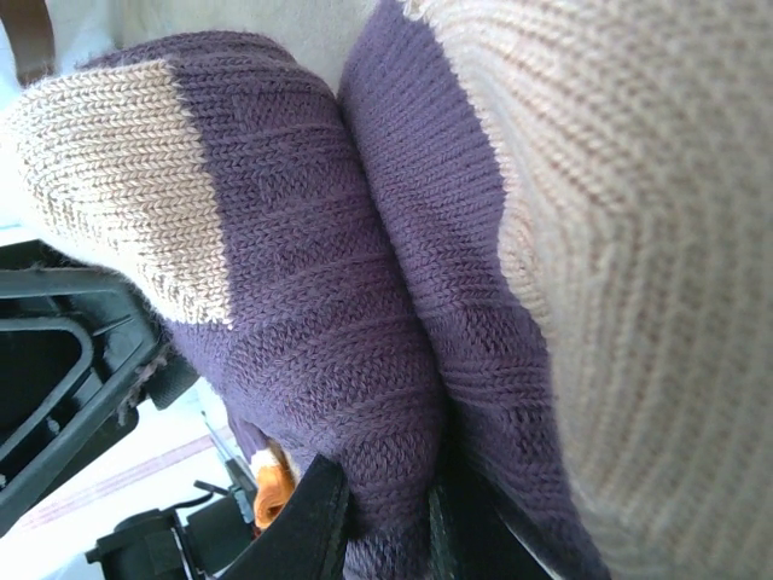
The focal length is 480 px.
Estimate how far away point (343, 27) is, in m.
0.097
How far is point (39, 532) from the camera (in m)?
0.664
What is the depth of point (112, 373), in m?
0.087
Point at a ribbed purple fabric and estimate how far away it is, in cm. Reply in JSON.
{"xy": [323, 361], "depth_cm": 7.6}
